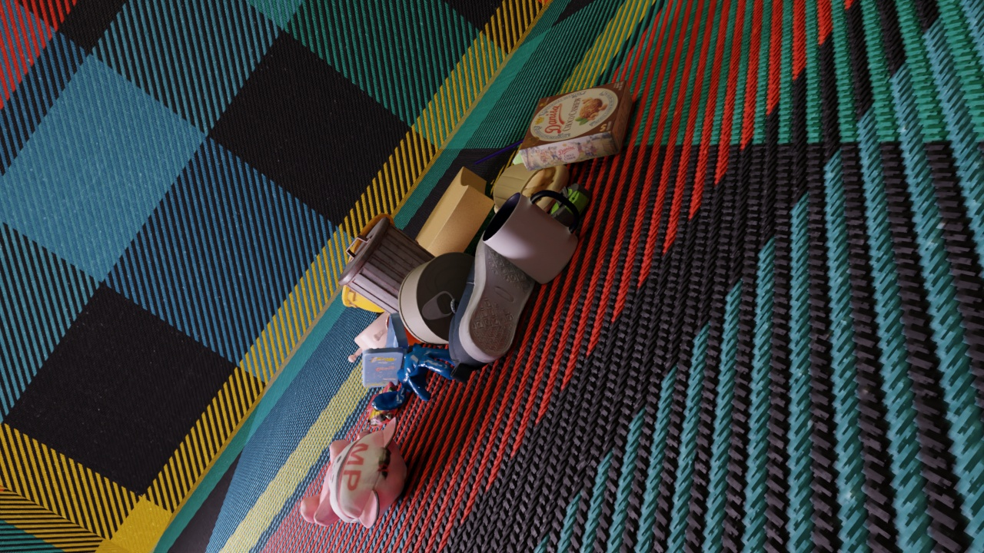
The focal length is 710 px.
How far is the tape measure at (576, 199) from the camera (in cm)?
97.6
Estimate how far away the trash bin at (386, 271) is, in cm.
114.7
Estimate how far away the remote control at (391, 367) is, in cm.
130.3
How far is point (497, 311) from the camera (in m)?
0.896
